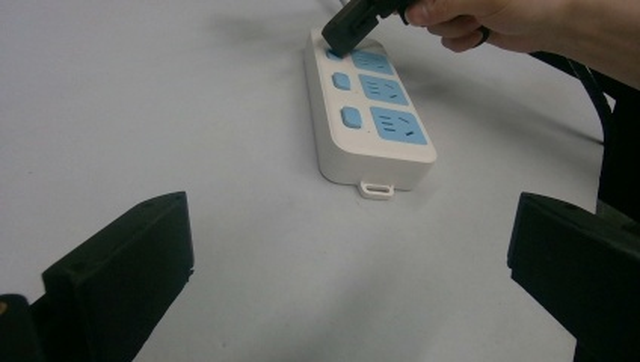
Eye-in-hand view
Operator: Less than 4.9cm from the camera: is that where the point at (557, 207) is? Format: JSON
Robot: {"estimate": false}
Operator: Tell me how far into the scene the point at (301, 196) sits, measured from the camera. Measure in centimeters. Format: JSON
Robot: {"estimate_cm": 19.4}
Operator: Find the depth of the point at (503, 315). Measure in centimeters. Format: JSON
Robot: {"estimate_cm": 17.5}
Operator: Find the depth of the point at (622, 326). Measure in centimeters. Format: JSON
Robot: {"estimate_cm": 6.2}
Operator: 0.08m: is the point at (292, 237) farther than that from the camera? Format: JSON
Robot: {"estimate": true}
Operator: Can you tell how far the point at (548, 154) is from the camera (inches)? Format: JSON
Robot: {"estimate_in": 12.1}
